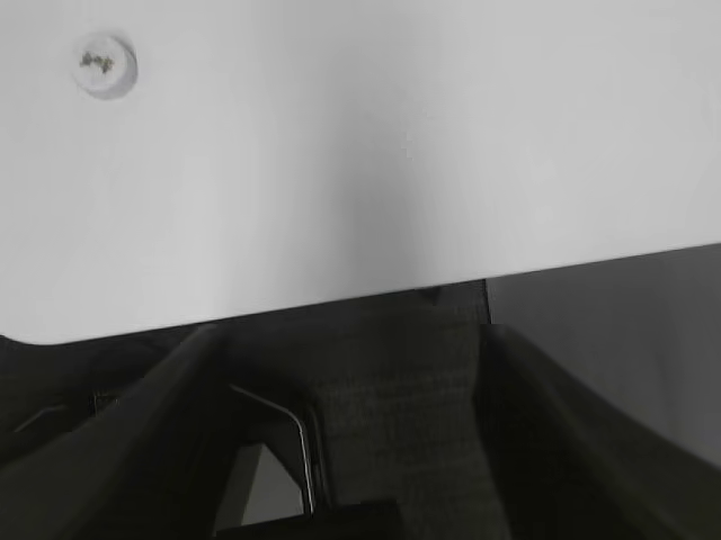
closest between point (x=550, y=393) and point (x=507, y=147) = Point (x=550, y=393).
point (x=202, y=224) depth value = 28.5 centimetres.
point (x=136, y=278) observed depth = 28.2 centimetres.
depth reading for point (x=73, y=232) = 28.1 centimetres.
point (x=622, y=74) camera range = 29.8 centimetres.
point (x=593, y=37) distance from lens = 29.7 centimetres.
